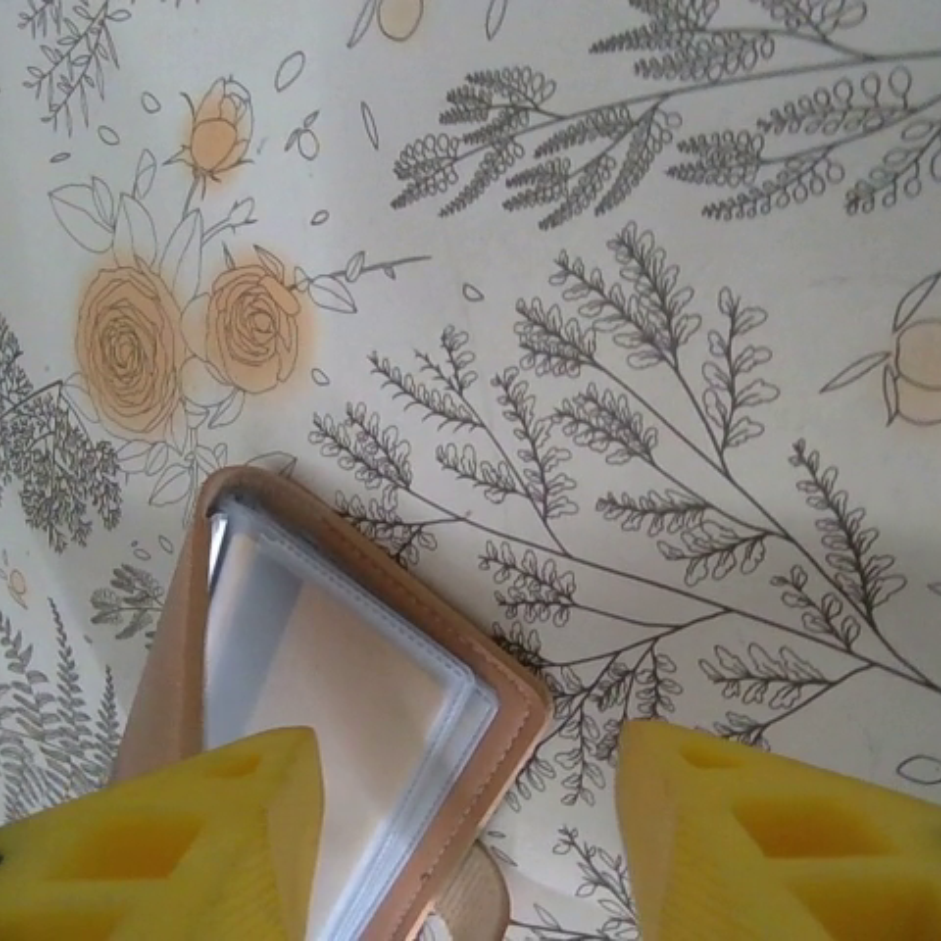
The axial distance from the jaws to the card holder seen at x=342, y=691 is 41 millimeters.
Laterally, the card holder seen at x=342, y=691 lies away from the gripper tips by 23 millimeters to the left.
